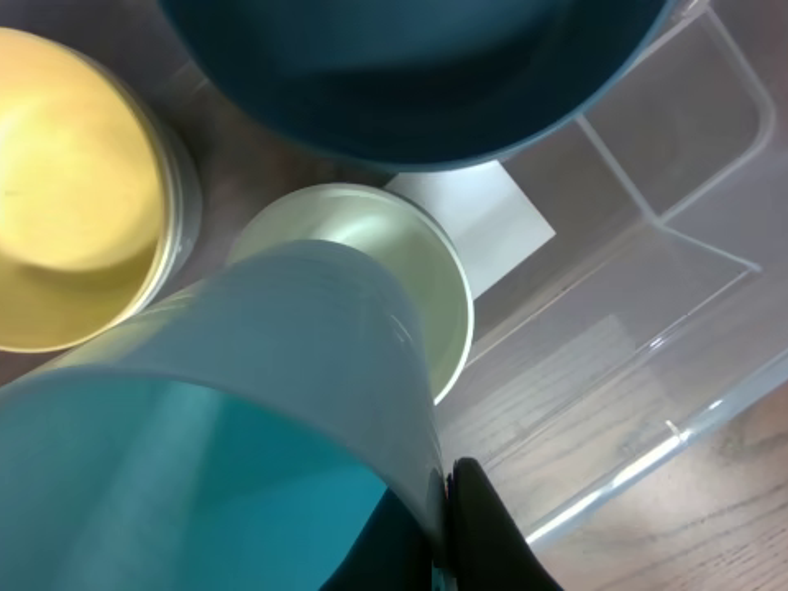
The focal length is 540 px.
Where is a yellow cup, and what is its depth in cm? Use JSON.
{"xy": [36, 174], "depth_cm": 24.0}
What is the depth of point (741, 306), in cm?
26.9
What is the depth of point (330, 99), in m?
0.207
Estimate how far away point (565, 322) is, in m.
0.271
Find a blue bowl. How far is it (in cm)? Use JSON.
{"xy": [412, 84], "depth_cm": 21.9}
